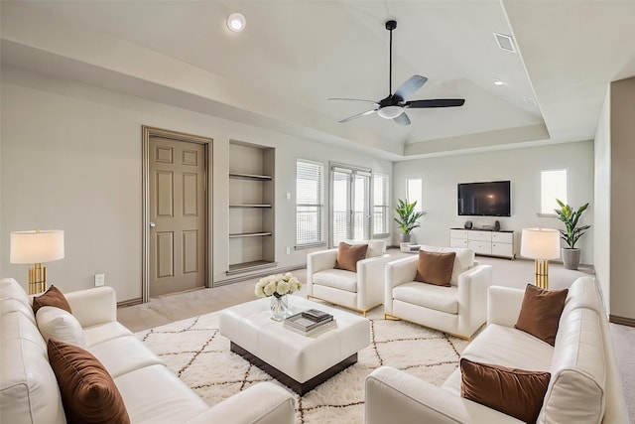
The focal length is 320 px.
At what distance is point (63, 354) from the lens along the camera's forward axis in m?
1.11

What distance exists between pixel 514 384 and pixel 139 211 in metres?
4.15

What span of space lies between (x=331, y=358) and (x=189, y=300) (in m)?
2.66

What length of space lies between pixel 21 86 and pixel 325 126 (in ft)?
13.4

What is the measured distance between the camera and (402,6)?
356cm

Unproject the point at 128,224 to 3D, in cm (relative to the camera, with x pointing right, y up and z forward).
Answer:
(-233, -16, 390)

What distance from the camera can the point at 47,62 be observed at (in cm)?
303

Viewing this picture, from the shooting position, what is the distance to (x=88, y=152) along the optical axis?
3.58 m

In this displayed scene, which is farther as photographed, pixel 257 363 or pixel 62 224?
pixel 62 224

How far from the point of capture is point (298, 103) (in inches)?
205

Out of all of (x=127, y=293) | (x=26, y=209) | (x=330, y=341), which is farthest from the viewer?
(x=127, y=293)

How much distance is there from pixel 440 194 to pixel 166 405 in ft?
26.4

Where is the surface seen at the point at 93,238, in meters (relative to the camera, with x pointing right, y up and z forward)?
(-2.57, -0.31, 3.64)

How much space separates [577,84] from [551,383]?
382cm

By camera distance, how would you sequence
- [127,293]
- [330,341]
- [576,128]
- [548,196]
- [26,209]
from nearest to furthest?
[330,341] < [26,209] < [127,293] < [576,128] < [548,196]

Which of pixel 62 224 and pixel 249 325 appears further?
pixel 62 224

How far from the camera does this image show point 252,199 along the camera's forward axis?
18.7ft

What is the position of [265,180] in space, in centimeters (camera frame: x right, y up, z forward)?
(-95, 58, 580)

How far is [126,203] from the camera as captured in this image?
3883 millimetres

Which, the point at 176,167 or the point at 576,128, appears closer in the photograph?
the point at 176,167

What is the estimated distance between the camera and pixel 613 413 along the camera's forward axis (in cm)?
91

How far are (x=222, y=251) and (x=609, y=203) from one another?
4.94m

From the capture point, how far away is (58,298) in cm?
190
